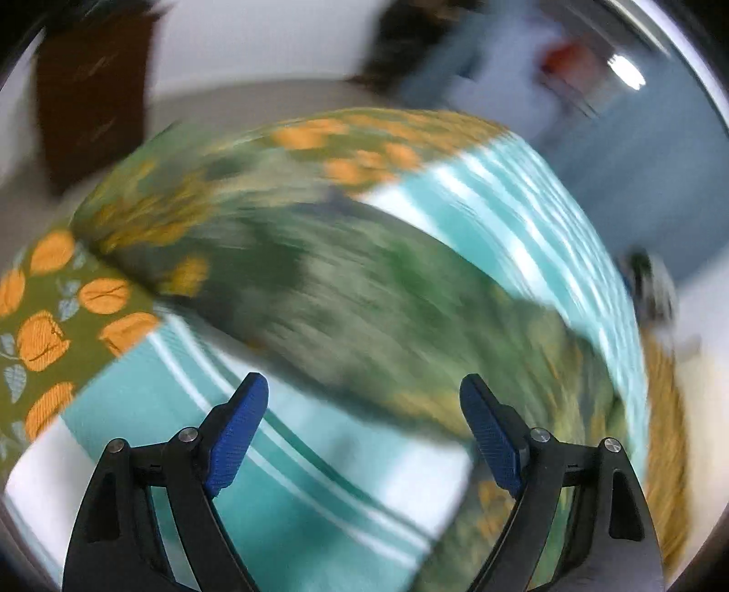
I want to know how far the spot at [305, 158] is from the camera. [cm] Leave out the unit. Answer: 25.0
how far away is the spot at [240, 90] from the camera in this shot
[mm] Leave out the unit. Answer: 1257
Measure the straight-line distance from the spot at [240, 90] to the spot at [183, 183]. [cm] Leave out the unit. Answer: 174.2
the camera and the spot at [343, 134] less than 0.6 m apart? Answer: Yes.
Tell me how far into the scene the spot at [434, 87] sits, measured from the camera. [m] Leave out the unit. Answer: 1.780
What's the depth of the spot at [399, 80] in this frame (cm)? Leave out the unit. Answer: 176.1
